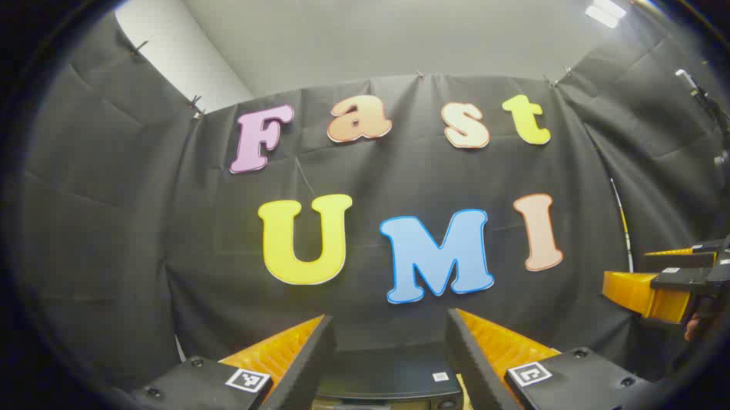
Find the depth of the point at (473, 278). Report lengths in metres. 0.723
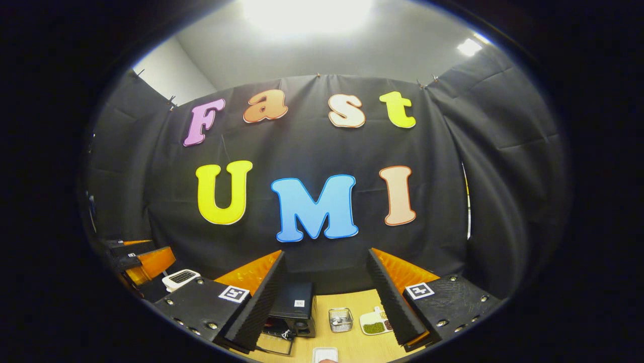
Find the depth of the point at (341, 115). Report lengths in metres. 0.691
